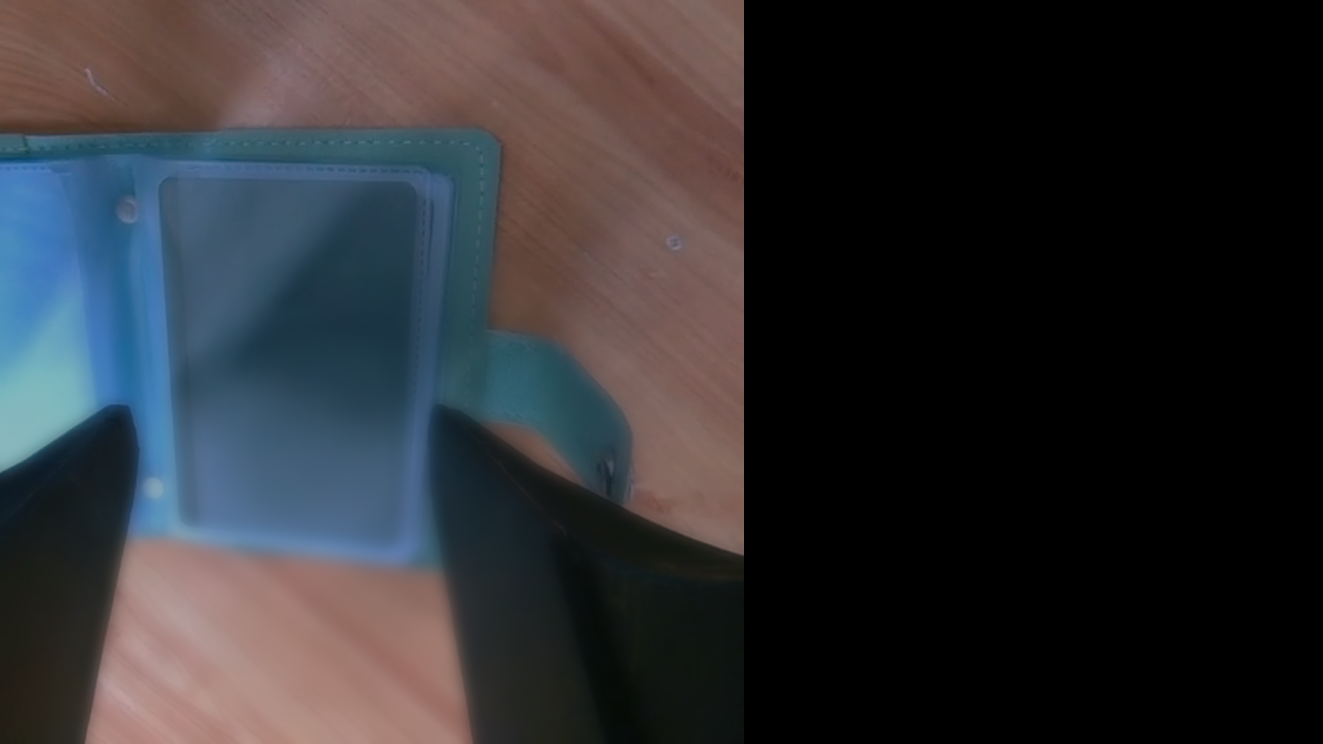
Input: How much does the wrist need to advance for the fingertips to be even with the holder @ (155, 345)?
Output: Close to 2.3 cm.
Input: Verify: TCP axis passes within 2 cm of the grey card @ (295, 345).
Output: yes
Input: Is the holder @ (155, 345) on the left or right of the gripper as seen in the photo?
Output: Left, I think.
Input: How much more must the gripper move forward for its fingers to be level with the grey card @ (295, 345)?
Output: 1.9 cm along the approach axis.
